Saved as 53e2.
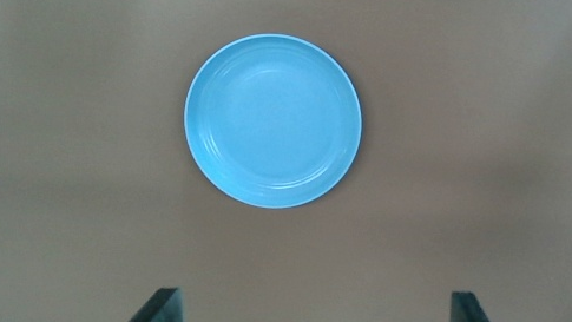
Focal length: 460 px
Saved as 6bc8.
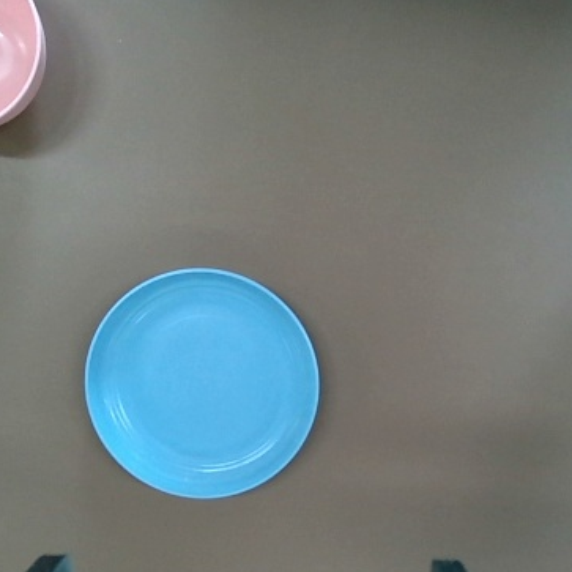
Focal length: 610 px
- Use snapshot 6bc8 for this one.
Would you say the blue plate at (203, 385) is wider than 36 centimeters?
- no
